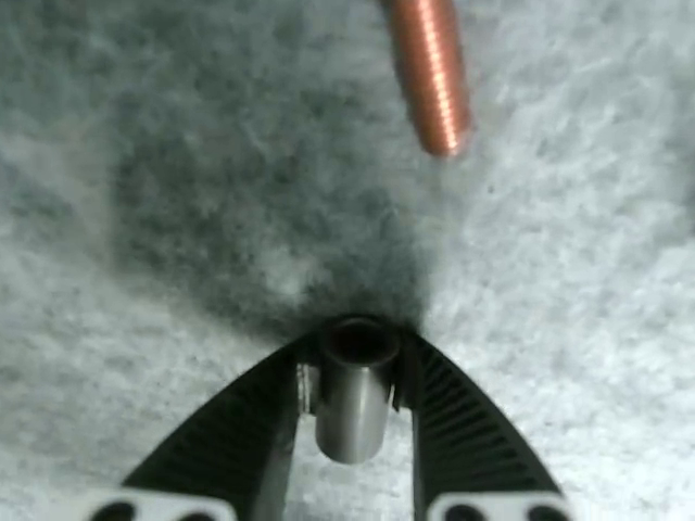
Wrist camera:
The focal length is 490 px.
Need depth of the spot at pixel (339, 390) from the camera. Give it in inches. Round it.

4 inches

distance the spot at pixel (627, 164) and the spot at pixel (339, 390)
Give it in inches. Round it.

3 inches

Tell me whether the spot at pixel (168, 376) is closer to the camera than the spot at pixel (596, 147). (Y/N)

N

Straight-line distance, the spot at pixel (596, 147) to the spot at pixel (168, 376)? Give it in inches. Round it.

4 inches

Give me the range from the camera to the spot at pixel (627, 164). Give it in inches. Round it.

3 inches

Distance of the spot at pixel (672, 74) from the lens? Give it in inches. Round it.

3 inches

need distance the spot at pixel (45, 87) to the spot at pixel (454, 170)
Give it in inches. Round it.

3 inches

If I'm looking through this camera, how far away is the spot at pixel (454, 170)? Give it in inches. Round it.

3 inches

